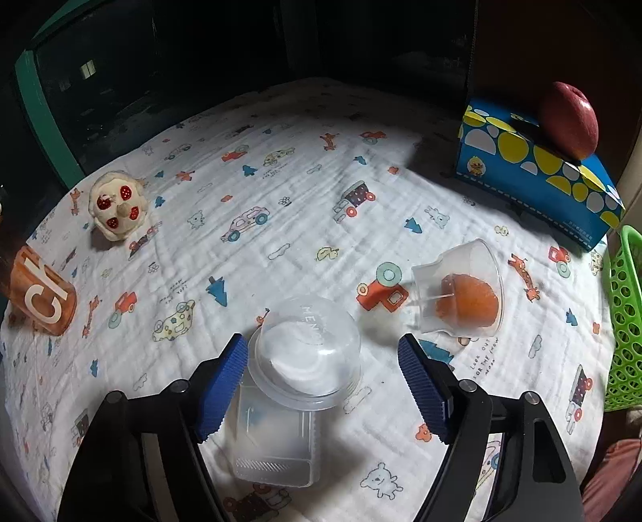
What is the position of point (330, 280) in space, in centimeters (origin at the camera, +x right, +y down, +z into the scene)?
(0.8, 0.6, 18.6)

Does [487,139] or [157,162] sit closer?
[487,139]

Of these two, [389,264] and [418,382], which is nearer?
[418,382]

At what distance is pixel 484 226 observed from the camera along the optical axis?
0.201 m

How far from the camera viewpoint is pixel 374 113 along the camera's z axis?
1.171ft

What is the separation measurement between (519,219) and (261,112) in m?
0.471

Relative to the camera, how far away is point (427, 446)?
11.4cm

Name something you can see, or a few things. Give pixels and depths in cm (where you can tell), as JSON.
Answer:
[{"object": "clear plastic cup", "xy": [304, 353]}, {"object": "small cream toy", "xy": [116, 211], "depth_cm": 20.3}, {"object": "orange can", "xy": [41, 295]}, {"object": "clear flat container", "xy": [275, 437]}, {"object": "red apple", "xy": [569, 120]}, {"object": "blue tissue box", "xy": [533, 172]}]

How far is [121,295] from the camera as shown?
0.196 meters

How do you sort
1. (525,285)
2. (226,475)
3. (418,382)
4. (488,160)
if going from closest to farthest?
(418,382) < (226,475) < (525,285) < (488,160)

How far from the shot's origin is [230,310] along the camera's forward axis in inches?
7.05

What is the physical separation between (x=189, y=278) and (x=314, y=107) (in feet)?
1.271

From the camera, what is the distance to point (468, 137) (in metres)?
0.190

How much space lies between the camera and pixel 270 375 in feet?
0.384

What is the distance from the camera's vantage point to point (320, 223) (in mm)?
219

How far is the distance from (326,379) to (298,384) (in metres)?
0.015

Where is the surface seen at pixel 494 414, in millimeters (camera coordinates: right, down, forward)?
(58, 47, 56)

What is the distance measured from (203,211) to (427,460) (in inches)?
11.93
